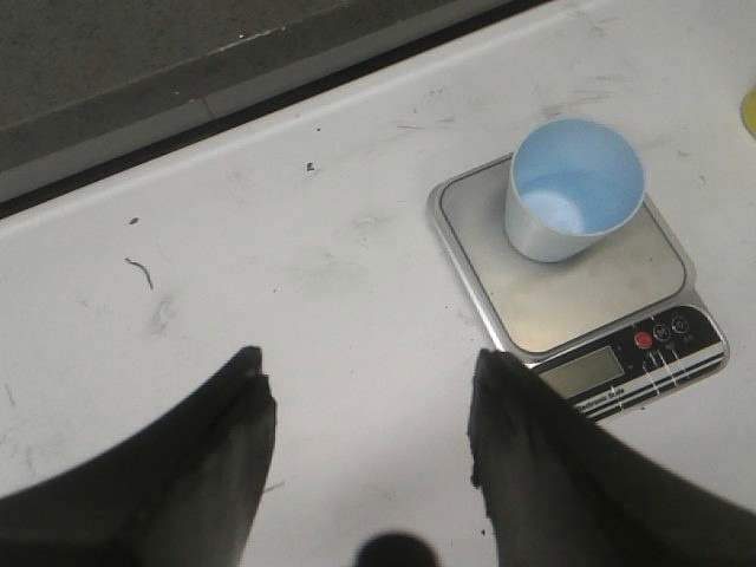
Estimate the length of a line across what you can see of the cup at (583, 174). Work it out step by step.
Physical size ≈ 8.6 cm
Edges: (504, 221), (631, 147)
Size in the image = √((631 − 504)² + (221 − 147)²) = 147 px
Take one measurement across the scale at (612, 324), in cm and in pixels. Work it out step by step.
Physical size ≈ 14.4 cm
Edges: (486, 323), (669, 232)
Size in the image = √((669 − 486)² + (323 − 232)²) = 204 px
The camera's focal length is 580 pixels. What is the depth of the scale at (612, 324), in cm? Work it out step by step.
Distance = focal length × physical size / size in the image = 580 × 14.4 / 204 = 40.9 cm
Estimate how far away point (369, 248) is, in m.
0.451
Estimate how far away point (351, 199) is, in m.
0.466
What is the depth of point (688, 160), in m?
0.467
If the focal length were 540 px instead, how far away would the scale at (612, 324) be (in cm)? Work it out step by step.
Distance = focal length × physical size / size in the image = 540 × 14.4 / 204 = 38.1 cm
